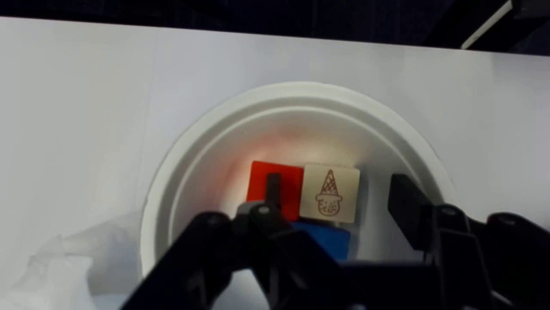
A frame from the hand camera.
Question: What's the camera's distance to the white bowl at (x=301, y=88)?
Answer: 17.0 cm

Question: How far from the camera would you say the red block at (x=290, y=180) is?
Answer: 18.4 cm

Question: camera to the blue block at (x=328, y=238) distance pls
Answer: 17.8 cm

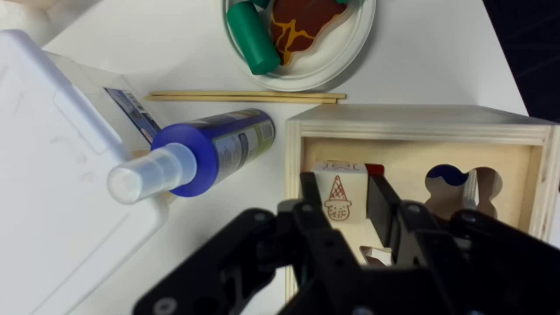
Question: What's the camera's distance to the pale printed block at (x=342, y=198)?
Answer: 17.0 cm

Question: How far from the camera would you say the wooden box at (x=415, y=134) is?
Answer: 17.1 cm

Question: camera to the point at (x=133, y=288) distance pls
Answer: 44.3 cm

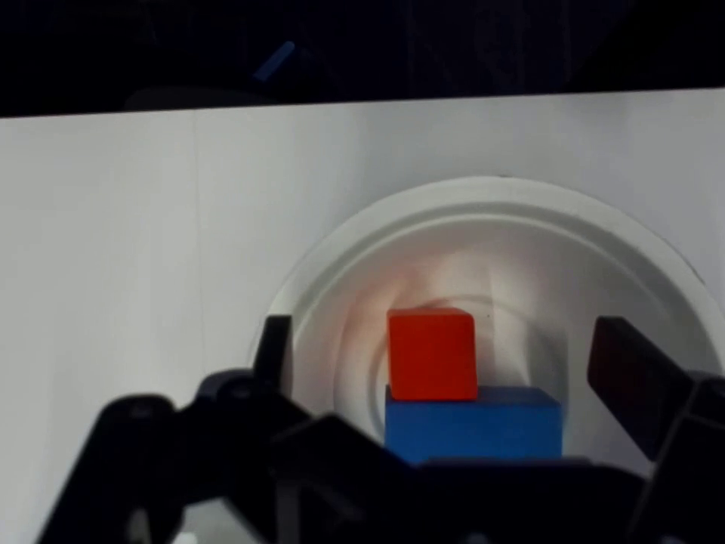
Question: What's the camera's distance to the red block at (x=430, y=355)?
Answer: 19.8 cm

Question: How far from the camera would you say the white bowl at (x=489, y=188) is?
Answer: 19.6 cm

Question: camera to the blue block at (x=473, y=427) distance pls
Answer: 19.6 cm

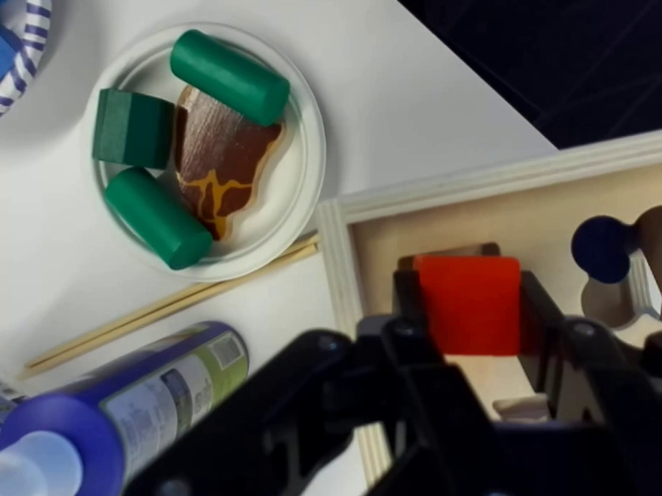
Question: What's the camera's distance to the point at (x=359, y=74)?
Answer: 30.8 cm

Question: How far from the camera would you say the point at (x=325, y=395) is?
Answer: 11.3 cm

Question: camera to the point at (x=465, y=336) distance pls
Answer: 15.6 cm

